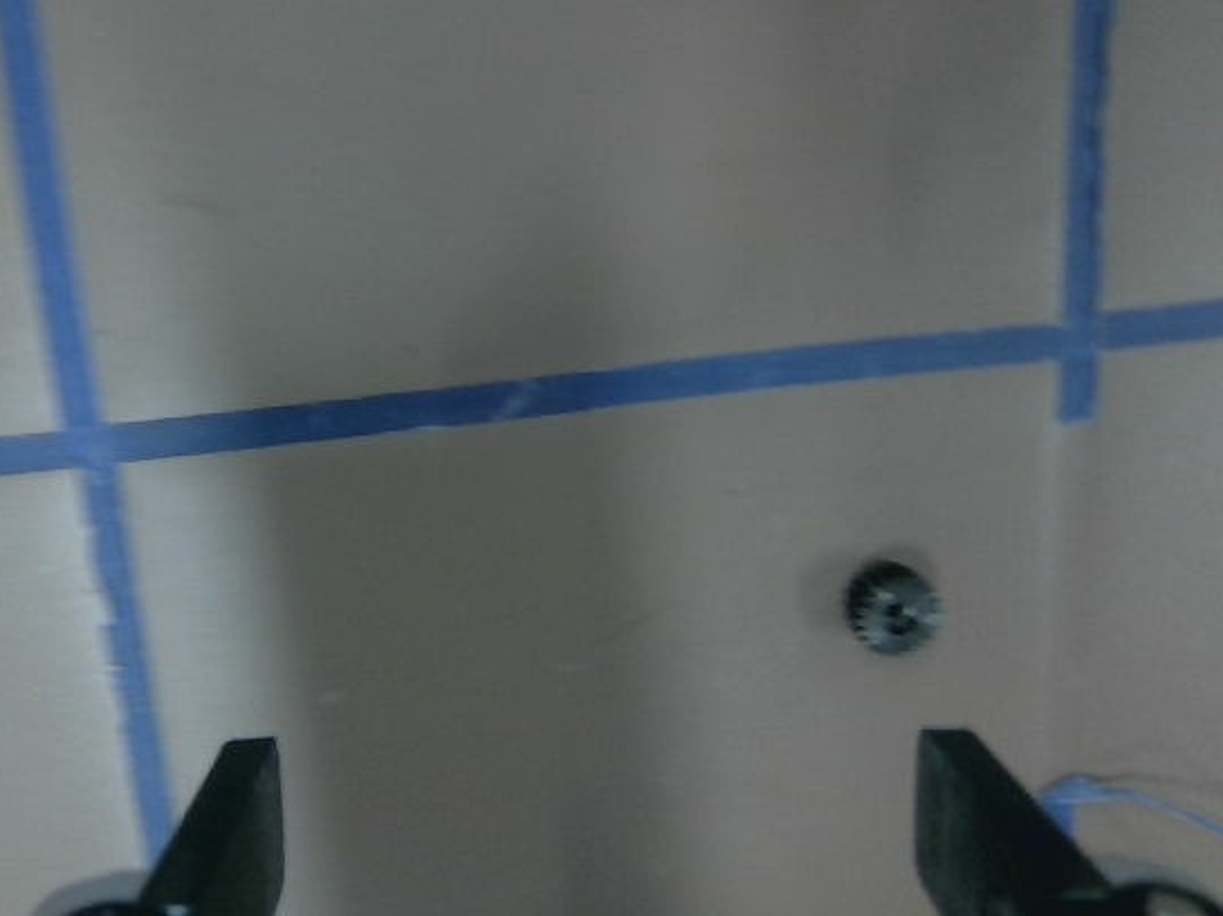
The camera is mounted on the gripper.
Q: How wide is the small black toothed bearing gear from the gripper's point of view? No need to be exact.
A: 3 centimetres
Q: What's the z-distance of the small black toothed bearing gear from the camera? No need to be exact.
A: 26 centimetres
